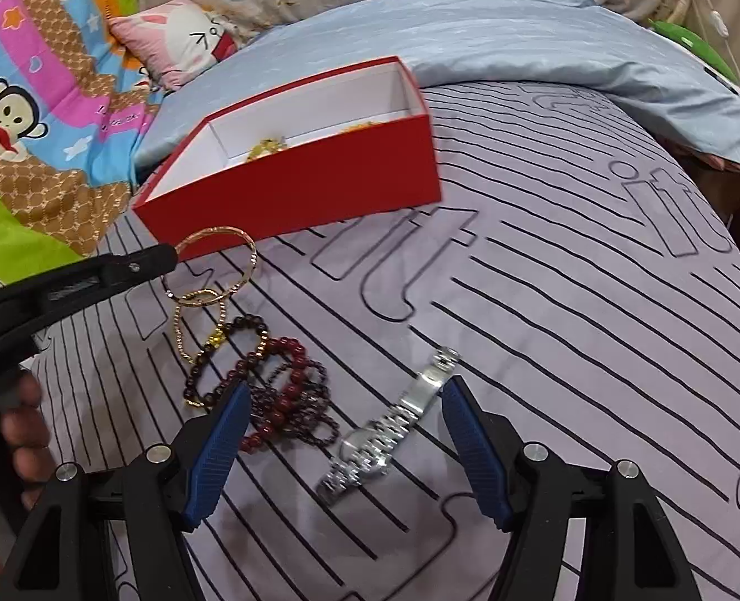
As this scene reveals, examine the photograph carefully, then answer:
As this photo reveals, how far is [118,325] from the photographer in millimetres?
239

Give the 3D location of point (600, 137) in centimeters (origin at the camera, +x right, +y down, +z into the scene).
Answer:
(21.7, -14.9, 23.9)

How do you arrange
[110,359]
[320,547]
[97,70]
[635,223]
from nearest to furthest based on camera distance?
[320,547], [635,223], [110,359], [97,70]

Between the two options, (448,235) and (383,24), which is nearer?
(448,235)

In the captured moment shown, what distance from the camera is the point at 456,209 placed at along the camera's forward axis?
0.222m

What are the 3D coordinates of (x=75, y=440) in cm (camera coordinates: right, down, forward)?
(-22.8, 11.2, 17.8)

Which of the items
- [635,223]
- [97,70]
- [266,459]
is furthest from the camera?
[97,70]

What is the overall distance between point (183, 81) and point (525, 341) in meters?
1.052

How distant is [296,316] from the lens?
20.1cm

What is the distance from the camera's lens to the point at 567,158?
229 mm

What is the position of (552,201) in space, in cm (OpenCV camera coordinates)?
(12.6, -6.6, 20.5)

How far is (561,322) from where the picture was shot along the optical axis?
15.6 centimetres

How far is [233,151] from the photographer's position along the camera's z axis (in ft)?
1.202

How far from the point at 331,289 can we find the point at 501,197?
132 mm

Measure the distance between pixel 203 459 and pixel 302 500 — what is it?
82 millimetres

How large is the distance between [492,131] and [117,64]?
0.957 m

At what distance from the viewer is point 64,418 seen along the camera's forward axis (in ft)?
0.633

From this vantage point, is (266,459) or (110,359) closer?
(266,459)

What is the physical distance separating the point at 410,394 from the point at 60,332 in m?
0.366

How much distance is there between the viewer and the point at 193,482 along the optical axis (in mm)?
66

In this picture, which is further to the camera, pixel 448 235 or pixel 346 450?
pixel 448 235

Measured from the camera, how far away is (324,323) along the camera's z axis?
194 mm

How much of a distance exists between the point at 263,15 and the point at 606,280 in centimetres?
126.7
